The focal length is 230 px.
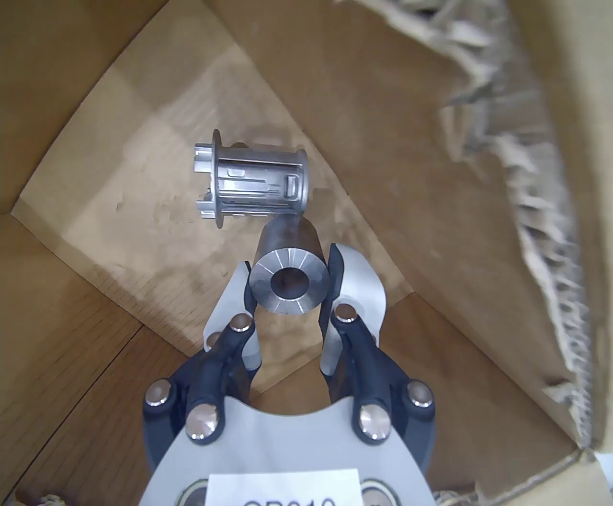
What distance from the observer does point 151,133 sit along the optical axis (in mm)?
162

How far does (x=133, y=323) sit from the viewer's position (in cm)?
21.2

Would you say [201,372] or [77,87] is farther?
[77,87]

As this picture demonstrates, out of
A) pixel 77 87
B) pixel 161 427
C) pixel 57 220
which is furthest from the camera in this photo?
pixel 57 220

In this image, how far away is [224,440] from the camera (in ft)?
0.203

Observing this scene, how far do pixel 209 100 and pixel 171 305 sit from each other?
0.173m

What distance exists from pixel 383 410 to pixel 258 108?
7.32 inches

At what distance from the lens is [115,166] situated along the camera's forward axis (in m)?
0.167

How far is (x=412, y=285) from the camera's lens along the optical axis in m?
0.208

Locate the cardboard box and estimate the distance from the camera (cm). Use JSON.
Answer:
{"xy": [120, 71], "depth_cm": 14.5}

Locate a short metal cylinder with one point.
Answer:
(289, 282)

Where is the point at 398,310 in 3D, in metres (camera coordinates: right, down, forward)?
(0.098, 0.051, 0.220)

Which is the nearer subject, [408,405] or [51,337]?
[408,405]

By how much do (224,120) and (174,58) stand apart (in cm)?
5.0

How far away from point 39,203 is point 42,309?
8.5 centimetres

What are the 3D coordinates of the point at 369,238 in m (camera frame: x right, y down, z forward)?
(0.065, -0.016, 0.204)

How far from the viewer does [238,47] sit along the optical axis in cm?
14.7

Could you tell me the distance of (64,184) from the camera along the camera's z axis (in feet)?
0.554

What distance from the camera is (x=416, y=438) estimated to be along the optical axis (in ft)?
0.203
